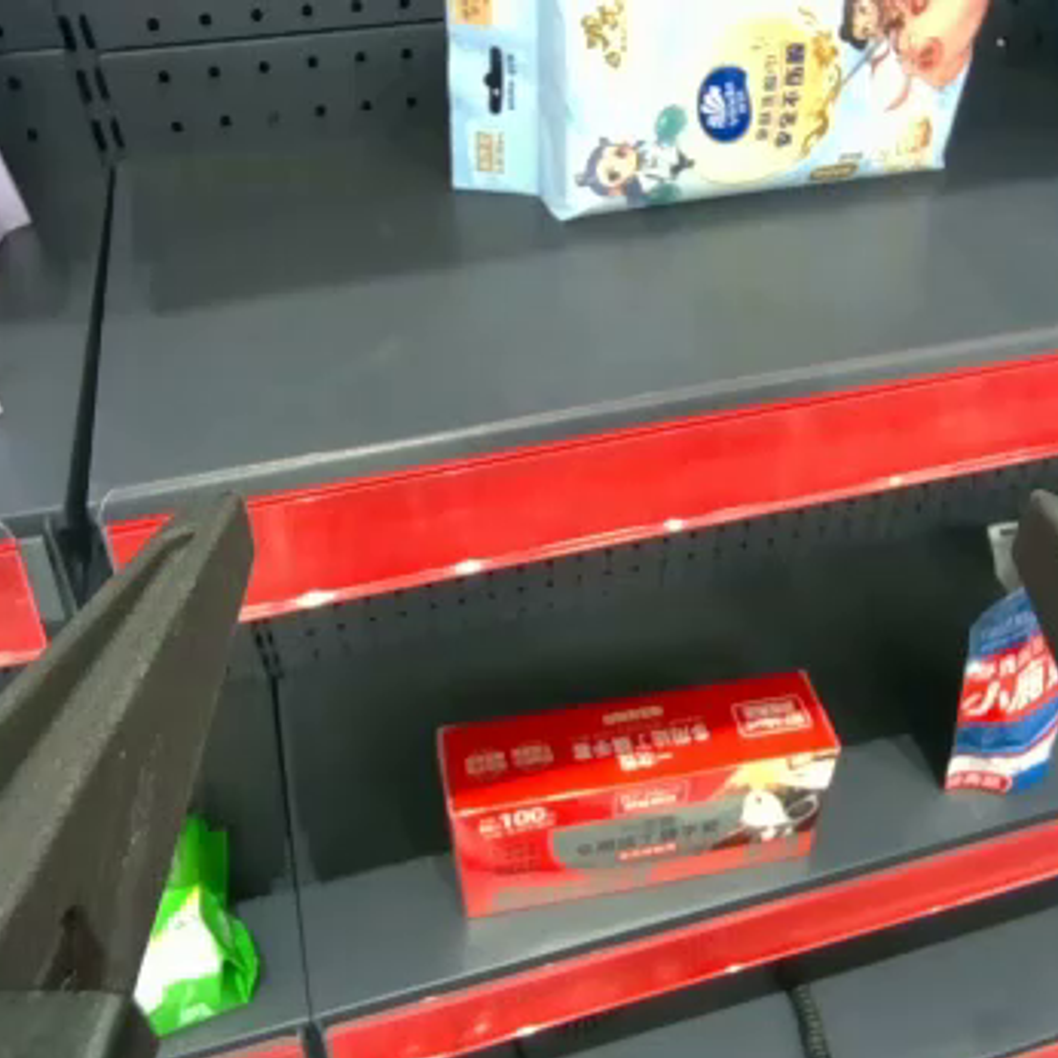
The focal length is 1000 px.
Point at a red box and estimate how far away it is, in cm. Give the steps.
Location: (649, 790)
Edge pixels: (453, 823), (835, 756)
Size in pixels = √((835 − 453)² + (823 − 756)²) = 388 px
Actual size ≈ 23.7 cm
Distance = focal length × actual size ÷ size in pixels = 1000 × 23.7 ÷ 388 = 61.1 cm
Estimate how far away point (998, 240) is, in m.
0.446
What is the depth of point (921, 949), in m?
1.030
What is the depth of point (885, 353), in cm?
37.3
